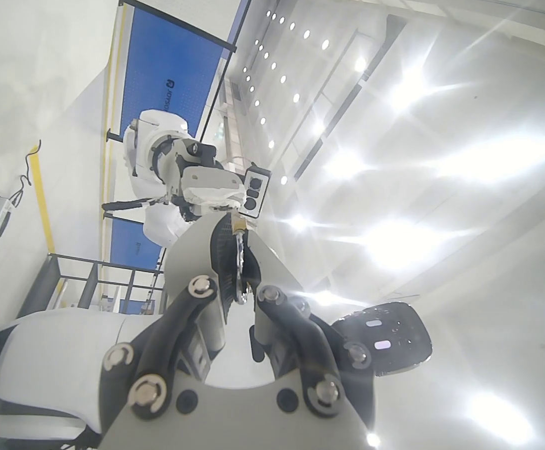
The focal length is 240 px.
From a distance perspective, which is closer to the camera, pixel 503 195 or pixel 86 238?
pixel 503 195

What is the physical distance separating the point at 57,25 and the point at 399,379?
13.146ft

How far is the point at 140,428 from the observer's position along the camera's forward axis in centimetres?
5.1

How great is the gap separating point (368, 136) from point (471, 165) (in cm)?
175.8

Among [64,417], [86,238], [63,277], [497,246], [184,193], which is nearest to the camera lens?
[184,193]

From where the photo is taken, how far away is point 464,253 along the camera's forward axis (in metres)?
2.844

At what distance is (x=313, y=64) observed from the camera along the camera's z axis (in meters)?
5.862

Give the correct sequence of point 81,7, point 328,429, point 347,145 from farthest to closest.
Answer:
point 347,145 > point 81,7 > point 328,429

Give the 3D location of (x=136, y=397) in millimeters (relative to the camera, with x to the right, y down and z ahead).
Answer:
(-36, 45, 56)

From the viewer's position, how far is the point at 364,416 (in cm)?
6.4

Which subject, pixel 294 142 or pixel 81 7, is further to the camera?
pixel 294 142

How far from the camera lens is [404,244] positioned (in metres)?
3.498

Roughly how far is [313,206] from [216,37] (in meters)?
3.465

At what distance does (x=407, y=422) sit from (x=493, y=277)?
1976 mm

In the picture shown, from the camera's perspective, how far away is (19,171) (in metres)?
1.222

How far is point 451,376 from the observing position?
8.562ft

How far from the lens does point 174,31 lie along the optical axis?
2.371 meters

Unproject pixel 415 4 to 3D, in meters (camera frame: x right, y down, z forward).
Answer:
(2.079, -3.188, 3.527)

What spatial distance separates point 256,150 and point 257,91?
1.798 metres

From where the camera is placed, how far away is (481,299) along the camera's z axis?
2.597 m

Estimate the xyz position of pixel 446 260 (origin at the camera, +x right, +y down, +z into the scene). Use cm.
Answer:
(208.8, 42.5, 300.5)

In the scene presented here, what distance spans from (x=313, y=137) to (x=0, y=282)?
5598 millimetres
